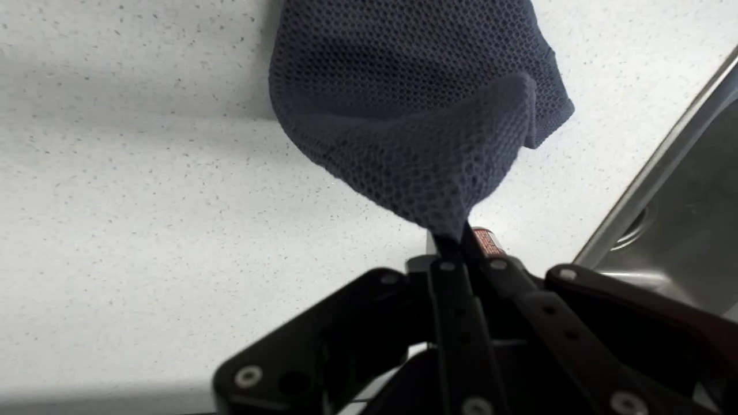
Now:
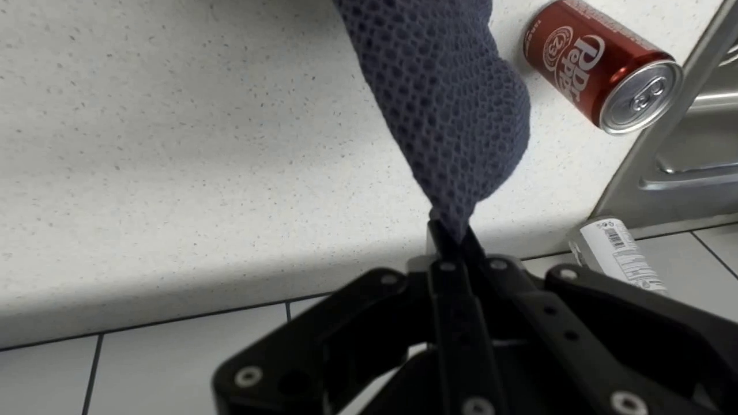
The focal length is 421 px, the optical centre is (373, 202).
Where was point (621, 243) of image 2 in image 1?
hidden
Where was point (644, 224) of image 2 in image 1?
hidden
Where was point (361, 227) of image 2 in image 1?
hidden
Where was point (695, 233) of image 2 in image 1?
hidden
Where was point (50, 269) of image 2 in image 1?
[19, 372]
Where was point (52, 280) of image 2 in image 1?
[16, 381]
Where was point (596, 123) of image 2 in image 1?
hidden
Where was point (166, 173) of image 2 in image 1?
[149, 309]
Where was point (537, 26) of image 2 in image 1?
hidden
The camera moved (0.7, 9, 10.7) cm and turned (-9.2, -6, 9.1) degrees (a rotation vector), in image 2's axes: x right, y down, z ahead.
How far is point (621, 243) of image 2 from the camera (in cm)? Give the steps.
In image 1: hidden, so can't triangulate
Depth by eye ≈ 51.4 cm
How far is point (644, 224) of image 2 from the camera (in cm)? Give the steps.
In image 1: hidden, so can't triangulate
Depth by eye ≈ 59.4 cm
